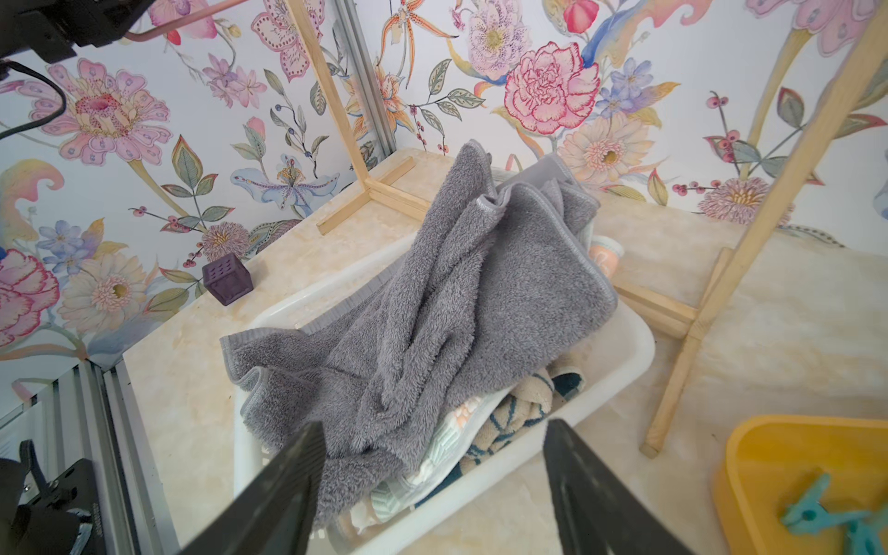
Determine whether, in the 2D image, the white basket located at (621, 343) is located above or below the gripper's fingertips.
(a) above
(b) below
a
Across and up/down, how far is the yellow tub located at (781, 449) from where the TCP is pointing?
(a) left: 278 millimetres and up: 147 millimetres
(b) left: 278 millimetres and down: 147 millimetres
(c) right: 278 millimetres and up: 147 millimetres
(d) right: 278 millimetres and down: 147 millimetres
d
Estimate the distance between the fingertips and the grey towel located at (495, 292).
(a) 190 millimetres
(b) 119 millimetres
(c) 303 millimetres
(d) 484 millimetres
a
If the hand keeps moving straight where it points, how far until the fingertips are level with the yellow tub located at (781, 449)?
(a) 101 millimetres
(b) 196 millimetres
a
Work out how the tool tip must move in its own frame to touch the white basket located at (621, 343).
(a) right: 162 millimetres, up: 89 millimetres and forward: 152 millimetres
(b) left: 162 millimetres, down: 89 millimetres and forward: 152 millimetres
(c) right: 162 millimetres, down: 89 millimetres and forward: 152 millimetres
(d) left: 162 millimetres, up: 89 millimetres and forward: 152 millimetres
c
